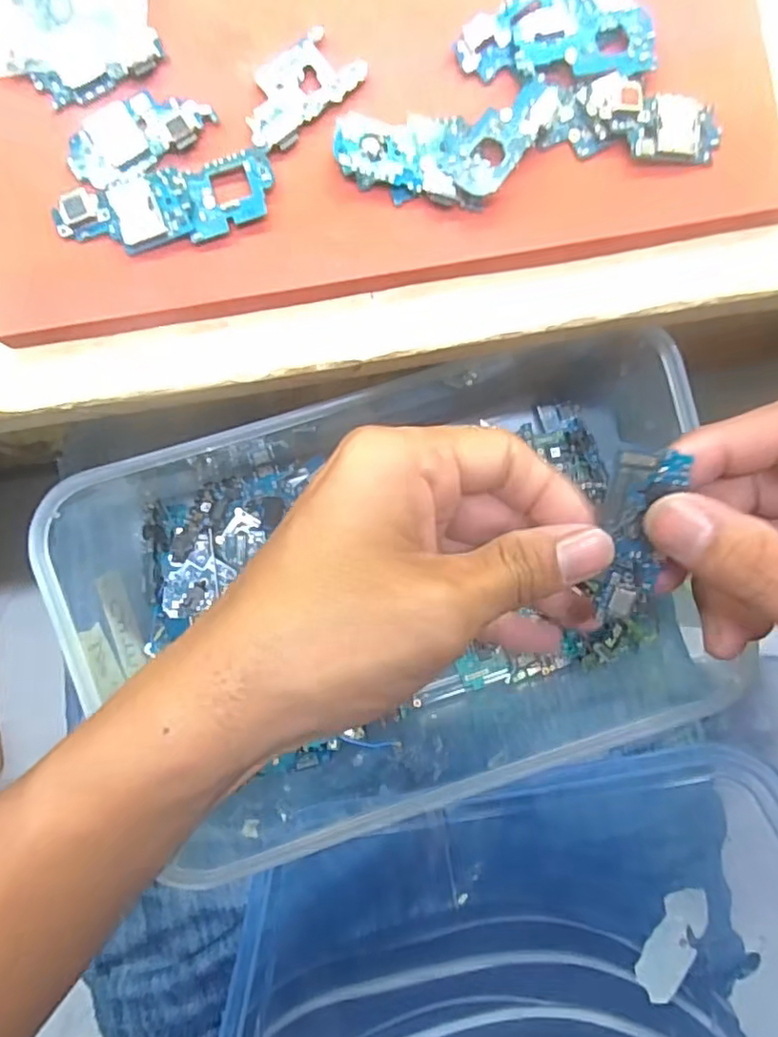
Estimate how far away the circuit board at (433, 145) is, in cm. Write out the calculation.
Endpoints: (334, 156), (557, 115)
Actual span ≈ 6.7 cm
Apparent span = √((557 − 334)² + (156 − 115)²) = 227 px
Focal length ≈ 620 px
Depth = focal length × actual span / apparent span = 620 × 6.7 / 227 = 18.3 cm
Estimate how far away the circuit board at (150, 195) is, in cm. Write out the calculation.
Endpoints: (56, 230), (274, 184)
Actual span ≈ 6.5 cm
Apparent span = √((274 − 56)² + (230 − 184)²) = 223 px
Depth = focal length × actual span / apparent span = 620 × 6.5 / 223 = 18.1 cm
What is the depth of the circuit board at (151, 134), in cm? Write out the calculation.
Endpoints: (74, 178), (208, 106)
Actual span ≈ 4.4 cm
Apparent span = √((208 − 74)² + (178 − 106)²) = 152 px
Depth = focal length × actual span / apparent span = 620 × 4.4 / 152 = 17.9 cm
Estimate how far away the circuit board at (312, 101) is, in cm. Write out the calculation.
Endpoints: (258, 148), (362, 60)
Actual span ≈ 4.0 cm
Apparent span = √((362 − 258)² + (148 − 60)²) = 136 px
Depth = focal length × actual span / apparent span = 620 × 4.0 / 136 = 18.2 cm
